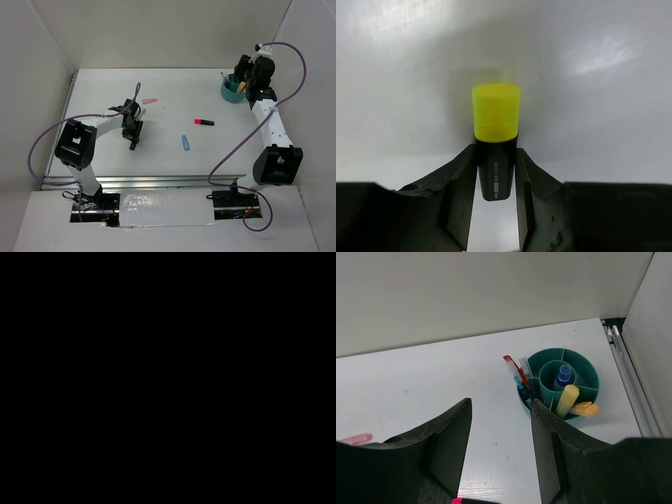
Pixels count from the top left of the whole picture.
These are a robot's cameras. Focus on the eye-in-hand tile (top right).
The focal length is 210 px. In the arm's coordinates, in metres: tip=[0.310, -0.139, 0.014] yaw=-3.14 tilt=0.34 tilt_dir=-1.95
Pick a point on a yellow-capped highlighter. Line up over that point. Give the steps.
Yellow-capped highlighter: at (495, 113)
Going straight down, the gripper lands at: (495, 150)
Offset right in the picture ≈ 0.000 m
Offset up in the picture ≈ 0.039 m
Picture right, in the arm's axes = (cos(yaw), sin(yaw)) = (cos(-3.14), sin(-3.14)) = (-1.000, -0.002)
Picture up, in the arm's axes = (-sin(yaw), cos(yaw)) = (0.002, -1.000)
Move = offset right × picture right + offset up × picture up = 0.000 × (-1.000, -0.002) + 0.039 × (0.002, -1.000) = (0.000, -0.039) m
Goal = tip + move = (0.310, -0.139) + (0.000, -0.039) = (0.310, -0.178) m
Distance to move = √(0.000² + (-0.039)²) = 0.039 m
Lined up to begin with (within 0.02 m)? 0.039 ≥ 0.02, so no
